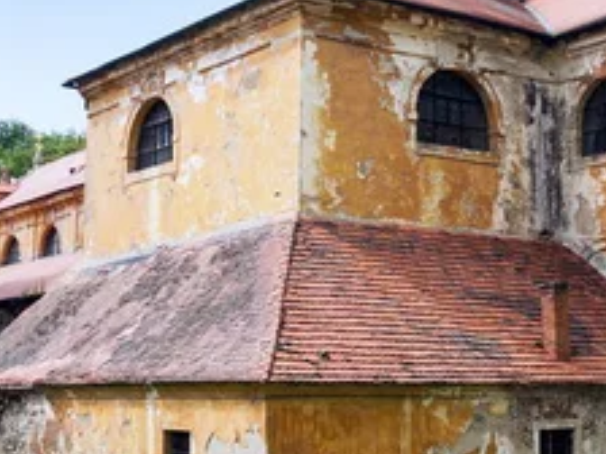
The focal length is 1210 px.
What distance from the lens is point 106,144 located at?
23674 mm

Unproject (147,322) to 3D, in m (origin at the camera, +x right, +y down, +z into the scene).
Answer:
(-2.33, 1.44, 18.47)

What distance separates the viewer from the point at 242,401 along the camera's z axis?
14.6 meters

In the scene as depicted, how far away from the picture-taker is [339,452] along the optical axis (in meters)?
14.6

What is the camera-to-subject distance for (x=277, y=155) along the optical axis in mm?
18608

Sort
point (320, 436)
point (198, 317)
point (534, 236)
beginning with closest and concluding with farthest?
point (320, 436) < point (198, 317) < point (534, 236)

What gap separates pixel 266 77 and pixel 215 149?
1.88 m

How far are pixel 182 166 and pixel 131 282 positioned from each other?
2.19 meters

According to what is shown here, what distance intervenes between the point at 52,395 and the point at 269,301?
4576 millimetres

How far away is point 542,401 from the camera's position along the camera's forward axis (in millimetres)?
16230

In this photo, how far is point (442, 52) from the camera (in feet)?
64.6

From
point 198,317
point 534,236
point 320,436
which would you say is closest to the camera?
point 320,436

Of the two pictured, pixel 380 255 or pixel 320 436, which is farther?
pixel 380 255

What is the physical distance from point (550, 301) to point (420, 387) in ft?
9.17

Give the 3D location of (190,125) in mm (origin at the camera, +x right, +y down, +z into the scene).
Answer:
(-1939, -1774, 21072)

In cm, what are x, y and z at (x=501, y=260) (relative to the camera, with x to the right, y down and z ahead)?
(319, 54, 1918)

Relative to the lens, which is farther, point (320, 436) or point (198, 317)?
point (198, 317)

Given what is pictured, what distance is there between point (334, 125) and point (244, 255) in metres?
2.42

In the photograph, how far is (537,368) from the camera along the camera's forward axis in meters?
16.4

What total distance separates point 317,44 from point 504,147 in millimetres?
3936

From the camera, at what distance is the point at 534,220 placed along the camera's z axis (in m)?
20.4

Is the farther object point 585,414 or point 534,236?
point 534,236

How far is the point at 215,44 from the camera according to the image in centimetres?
2047
